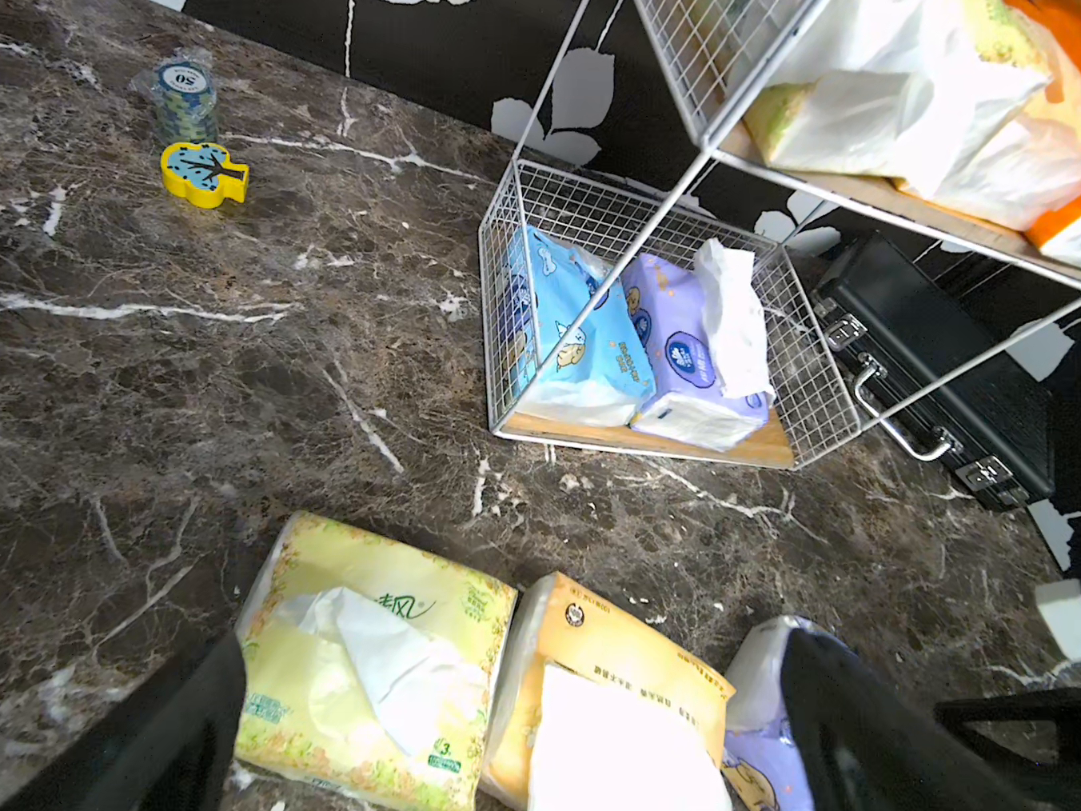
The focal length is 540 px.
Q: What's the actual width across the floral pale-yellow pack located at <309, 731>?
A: 117 mm
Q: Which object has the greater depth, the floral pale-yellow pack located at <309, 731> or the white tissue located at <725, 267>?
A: the white tissue
